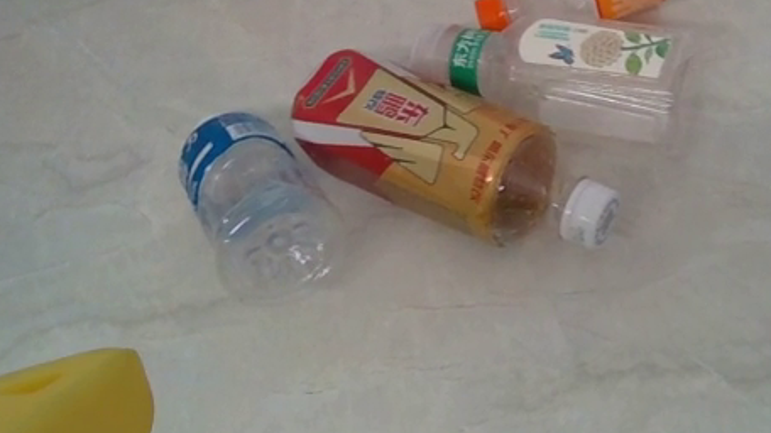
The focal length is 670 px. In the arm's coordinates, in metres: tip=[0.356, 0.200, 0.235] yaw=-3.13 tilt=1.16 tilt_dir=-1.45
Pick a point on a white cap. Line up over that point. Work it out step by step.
White cap: pixel (589, 212)
Spot straight below the gripper: below the image
Error right in the image ~ 0.012 m
Error up in the image ~ 0.131 m
Image right, in the arm's axes = (cos(yaw), sin(yaw)) = (cos(-3.13), sin(-3.13)) = (-1.000, -0.012)
Image up, in the arm's axes = (-sin(yaw), cos(yaw)) = (0.012, -1.000)
Move = error right * image right + error up * image up = 0.012 * (-1.000, -0.012) + 0.131 * (0.012, -1.000) = (-0.010, -0.131) m
Goal = tip + move = (0.356, 0.200) + (-0.010, -0.131) = (0.346, 0.069) m
Length of the move = sqrt((-0.010)**2 + (-0.131)**2) = 0.131 m
Lined up already (within 0.02 m)? 0.131 >= 0.02, so no
